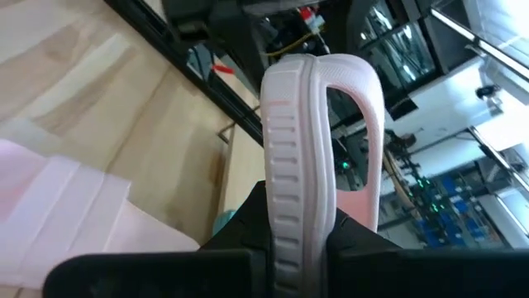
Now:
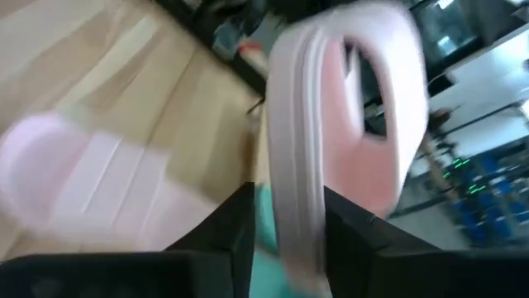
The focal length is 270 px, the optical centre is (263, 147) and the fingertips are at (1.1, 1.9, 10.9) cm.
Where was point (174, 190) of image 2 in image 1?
[137, 217]
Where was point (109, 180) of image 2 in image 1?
[63, 208]
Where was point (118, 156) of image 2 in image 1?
[75, 182]
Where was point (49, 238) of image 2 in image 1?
out of view
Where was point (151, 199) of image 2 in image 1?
[110, 228]
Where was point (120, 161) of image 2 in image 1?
[77, 187]
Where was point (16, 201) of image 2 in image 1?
out of view
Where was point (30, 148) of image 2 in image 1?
out of view
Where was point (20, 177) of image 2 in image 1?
out of view
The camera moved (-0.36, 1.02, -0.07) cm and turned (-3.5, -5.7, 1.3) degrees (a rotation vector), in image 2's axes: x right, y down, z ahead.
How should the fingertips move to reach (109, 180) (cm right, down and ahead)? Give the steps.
Same point in image 1: (63, 208)
Lens distortion: small, but the parallax is too slight for a reliable depth
Depth: about 23.0 cm
Right of the camera = (x - centre x) * depth / focal length = (109 - 263) * 23.0 / 270 = -13.1 cm
Down from the camera = (y - centre y) * depth / focal length = (180 - 147) * 23.0 / 270 = 2.8 cm
Offset = (right, down, depth) - fingertips = (-13.1, 2.8, 23.0) - (1.1, 1.9, 10.9) = (-14.2, 0.9, 12.1) cm
Between the fingers? no
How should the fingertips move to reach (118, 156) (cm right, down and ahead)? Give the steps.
Same point in image 1: (75, 182)
Lens distortion: small, but the parallax is too slight for a reliable depth
Depth: about 24.4 cm
Right of the camera = (x - centre x) * depth / focal length = (118 - 263) * 24.4 / 270 = -13.1 cm
Down from the camera = (y - centre y) * depth / focal length = (156 - 147) * 24.4 / 270 = 0.8 cm
Offset = (right, down, depth) - fingertips = (-13.1, 0.8, 24.4) - (1.1, 1.9, 10.9) = (-14.2, -1.1, 13.5) cm
Between the fingers? no
